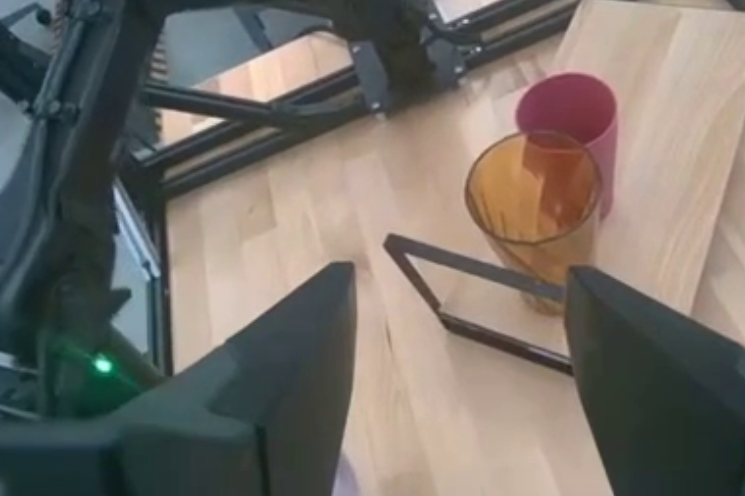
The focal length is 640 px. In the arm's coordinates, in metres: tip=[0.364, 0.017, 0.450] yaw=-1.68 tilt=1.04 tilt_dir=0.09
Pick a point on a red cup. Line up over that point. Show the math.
Red cup: at (569, 104)
Where the gripper would land: below the image
Gap right in the image ≈ 0.028 m
Gap up in the image ≈ 0.315 m
Image right, in the arm's axes = (cos(yaw), sin(yaw)) = (cos(-1.68), sin(-1.68)) = (-0.109, -0.994)
Image up, in the arm's axes = (-sin(yaw), cos(yaw)) = (0.994, -0.109)
Move = gap right × image right + gap up × image up = 0.028 × (-0.109, -0.994) + 0.315 × (0.994, -0.109) = (0.310, -0.062) m
New position = tip + move = (0.364, 0.017) + (0.310, -0.062) = (0.674, -0.045) m
Distance to move = √(0.310² + (-0.062)²) = 0.316 m
Lined up before the move (within 0.02 m)? 0.316 ≥ 0.02, so no
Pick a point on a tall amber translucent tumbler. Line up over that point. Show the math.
Tall amber translucent tumbler: at (534, 179)
Where the gripper would land: below the image
Gap right in the image ≈ -0.009 m
Gap up in the image ≈ 0.250 m
Image right, in the arm's axes = (cos(yaw), sin(yaw)) = (cos(-1.68), sin(-1.68)) = (-0.109, -0.994)
Image up, in the arm's axes = (-sin(yaw), cos(yaw)) = (0.994, -0.109)
Move = gap right × image right + gap up × image up = -0.009 × (-0.109, -0.994) + 0.250 × (0.994, -0.109) = (0.249, -0.018) m
New position = tip + move = (0.364, 0.017) + (0.249, -0.018) = (0.613, -0.001) m
Distance to move = √(0.249² + (-0.018)²) = 0.250 m
Lined up before the move (within 0.02 m)? 0.250 ≥ 0.02, so no
